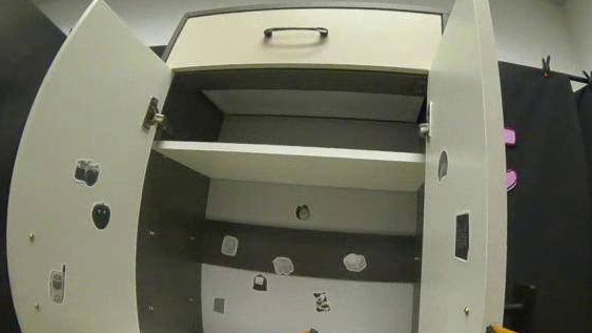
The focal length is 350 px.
[request] How far from the camera would you say the curved dark handle at x=296, y=29 is?
[reply] about 57.9cm
[request] What is the distance between point x=181, y=57 and the curved dark handle at x=296, y=29, measured point to point?
[reply] about 24.3cm
[request] How far is point x=564, y=191 from where the picture was taken?
[reply] about 83.0cm
[request] Report the depth value at point x=184, y=19.
[reply] about 67.9cm
